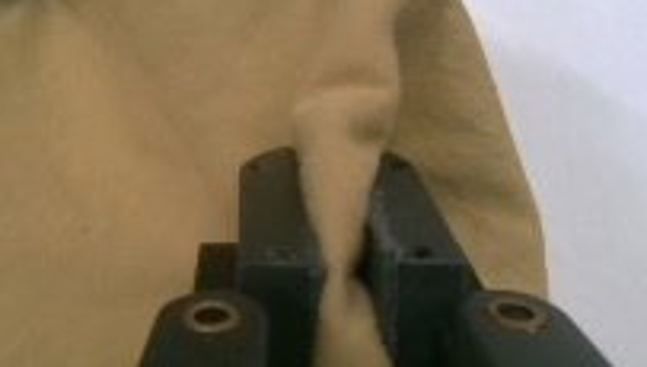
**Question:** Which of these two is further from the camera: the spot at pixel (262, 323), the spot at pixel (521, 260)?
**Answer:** spot at pixel (521, 260)

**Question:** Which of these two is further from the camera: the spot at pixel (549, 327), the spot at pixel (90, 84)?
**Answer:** spot at pixel (90, 84)

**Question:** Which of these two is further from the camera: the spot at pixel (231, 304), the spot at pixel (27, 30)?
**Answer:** spot at pixel (27, 30)

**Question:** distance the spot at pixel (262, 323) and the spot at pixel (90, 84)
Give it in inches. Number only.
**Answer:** 4.0

